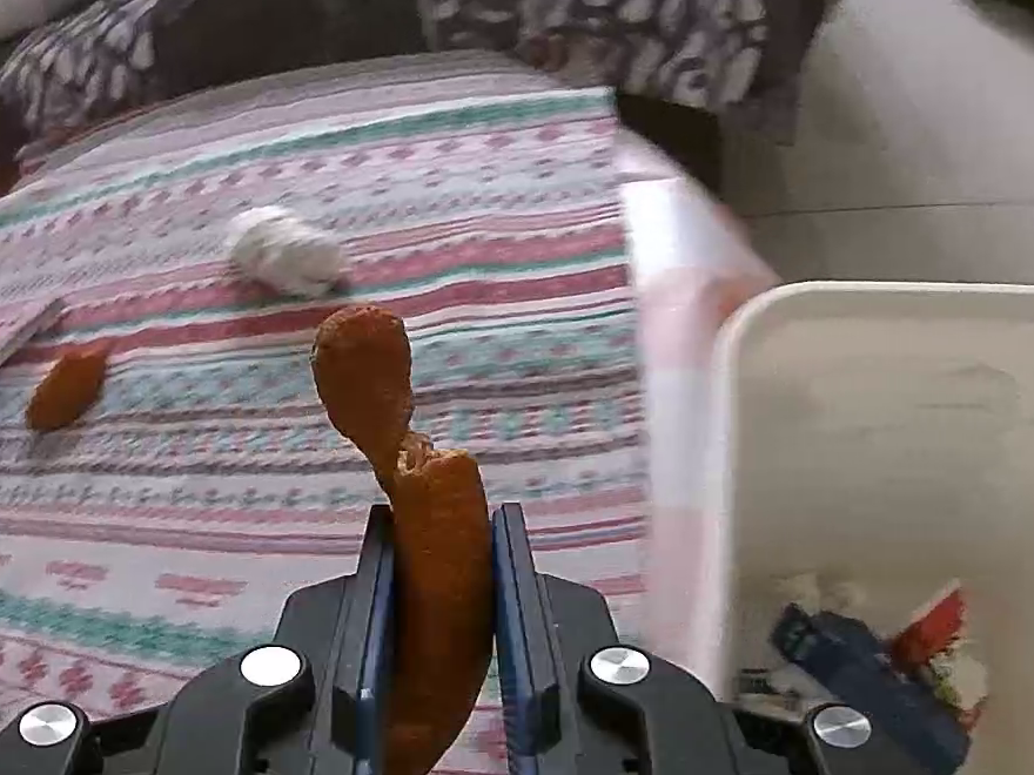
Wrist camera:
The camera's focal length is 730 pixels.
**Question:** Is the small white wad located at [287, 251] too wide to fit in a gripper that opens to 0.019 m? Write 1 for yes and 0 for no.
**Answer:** 1

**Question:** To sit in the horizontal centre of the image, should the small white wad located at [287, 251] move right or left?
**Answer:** right

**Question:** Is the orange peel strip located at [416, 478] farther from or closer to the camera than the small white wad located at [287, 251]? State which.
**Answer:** closer

